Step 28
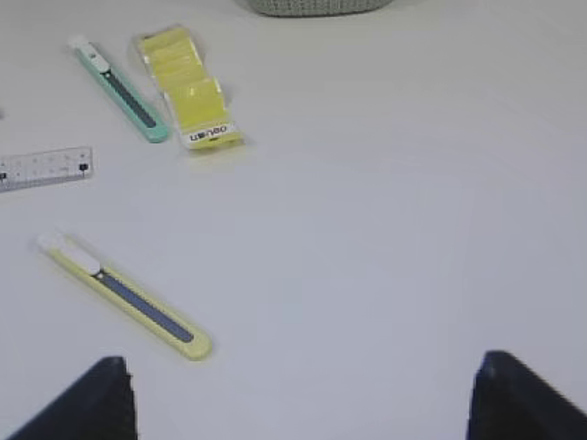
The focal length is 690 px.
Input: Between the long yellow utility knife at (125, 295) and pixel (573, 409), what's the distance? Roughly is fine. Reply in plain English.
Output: Straight-line distance, the long yellow utility knife at (125, 295) to pixel (573, 409): 0.32 m.
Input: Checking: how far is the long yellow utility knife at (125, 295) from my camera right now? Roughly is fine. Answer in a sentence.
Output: From where the picture was taken, the long yellow utility knife at (125, 295) is about 0.38 m away.
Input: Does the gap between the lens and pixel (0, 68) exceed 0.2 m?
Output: Yes.
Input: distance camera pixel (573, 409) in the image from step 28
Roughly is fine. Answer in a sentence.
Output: Pixel (573, 409) in the image from step 28 lies at roughly 0.09 m from the camera.
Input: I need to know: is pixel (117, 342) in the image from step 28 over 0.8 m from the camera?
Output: No.
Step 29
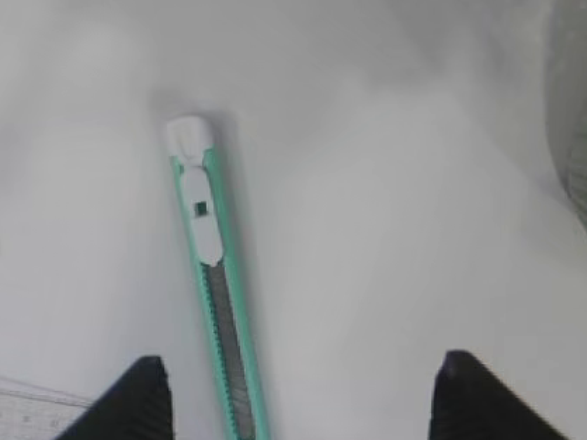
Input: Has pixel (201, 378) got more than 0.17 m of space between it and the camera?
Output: Yes.
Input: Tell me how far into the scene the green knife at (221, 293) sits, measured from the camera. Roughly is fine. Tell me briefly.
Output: The depth of the green knife at (221, 293) is 0.24 m.
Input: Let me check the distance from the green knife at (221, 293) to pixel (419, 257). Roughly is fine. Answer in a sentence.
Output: Measured point to point, the green knife at (221, 293) and pixel (419, 257) are 0.07 m apart.
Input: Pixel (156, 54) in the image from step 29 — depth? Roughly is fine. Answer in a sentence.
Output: Relative to the camera, pixel (156, 54) in the image from step 29 sits at a depth of 0.24 m.
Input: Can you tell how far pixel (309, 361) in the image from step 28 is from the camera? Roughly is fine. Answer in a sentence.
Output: The depth of pixel (309, 361) in the image from step 28 is 0.36 m.
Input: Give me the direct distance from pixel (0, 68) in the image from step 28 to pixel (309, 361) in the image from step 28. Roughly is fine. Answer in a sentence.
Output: The Euclidean distance from pixel (0, 68) in the image from step 28 to pixel (309, 361) in the image from step 28 measures 0.34 m.
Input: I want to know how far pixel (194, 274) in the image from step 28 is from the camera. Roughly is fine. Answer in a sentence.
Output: Measured from the camera, pixel (194, 274) in the image from step 28 is 0.40 m away.
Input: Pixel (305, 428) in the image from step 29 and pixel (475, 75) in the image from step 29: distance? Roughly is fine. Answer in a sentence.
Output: As the crow flies, pixel (305, 428) in the image from step 29 to pixel (475, 75) in the image from step 29 is 0.14 m.
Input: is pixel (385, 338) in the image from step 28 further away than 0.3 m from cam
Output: Yes.
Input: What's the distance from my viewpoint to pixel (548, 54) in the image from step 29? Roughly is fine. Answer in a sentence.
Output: The z-distance from the camera to pixel (548, 54) in the image from step 29 is 0.24 m.
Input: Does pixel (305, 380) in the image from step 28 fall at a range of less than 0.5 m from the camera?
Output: Yes.
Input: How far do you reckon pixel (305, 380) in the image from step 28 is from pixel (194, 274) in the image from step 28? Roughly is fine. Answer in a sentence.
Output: Pixel (305, 380) in the image from step 28 and pixel (194, 274) in the image from step 28 sit about 0.09 m from each other.
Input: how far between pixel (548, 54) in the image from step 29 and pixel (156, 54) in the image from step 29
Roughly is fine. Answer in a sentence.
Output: Going straight from pixel (548, 54) in the image from step 29 to pixel (156, 54) in the image from step 29 covers 0.14 m.
